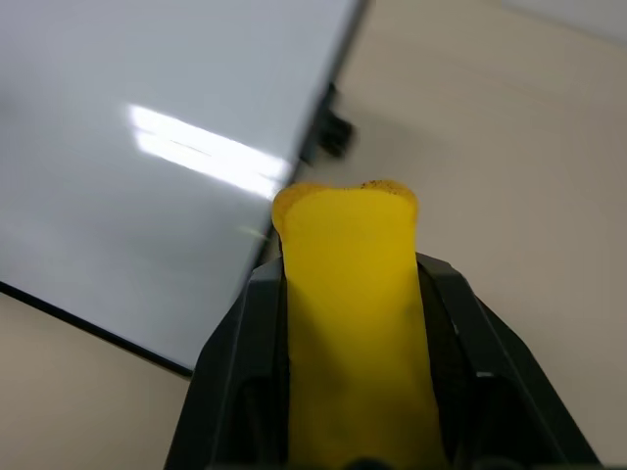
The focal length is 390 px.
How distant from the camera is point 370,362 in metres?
0.075

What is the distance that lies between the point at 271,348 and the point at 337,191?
3.9 cm

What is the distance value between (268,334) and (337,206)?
0.110 ft

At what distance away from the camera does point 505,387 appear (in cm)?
6.1

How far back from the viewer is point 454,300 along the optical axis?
74mm

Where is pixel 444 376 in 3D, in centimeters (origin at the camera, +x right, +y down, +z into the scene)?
(2.5, 2.6, 7.0)

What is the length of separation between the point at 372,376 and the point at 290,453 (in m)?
0.020

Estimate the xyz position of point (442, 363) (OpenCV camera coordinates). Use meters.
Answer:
(0.025, 0.024, 0.072)

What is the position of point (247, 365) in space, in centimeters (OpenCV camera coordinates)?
(-1.0, 2.1, 6.2)

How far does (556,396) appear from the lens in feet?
0.199

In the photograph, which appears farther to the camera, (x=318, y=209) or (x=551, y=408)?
(x=318, y=209)

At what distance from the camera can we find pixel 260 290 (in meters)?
0.079

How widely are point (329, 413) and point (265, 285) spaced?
0.090ft

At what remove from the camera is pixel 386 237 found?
0.085 m

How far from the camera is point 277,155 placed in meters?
0.169

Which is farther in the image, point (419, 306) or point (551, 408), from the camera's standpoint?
point (419, 306)

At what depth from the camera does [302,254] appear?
8.3 cm

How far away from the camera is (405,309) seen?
8.1cm

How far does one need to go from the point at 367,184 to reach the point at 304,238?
0.97 inches

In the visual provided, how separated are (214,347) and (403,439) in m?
0.038
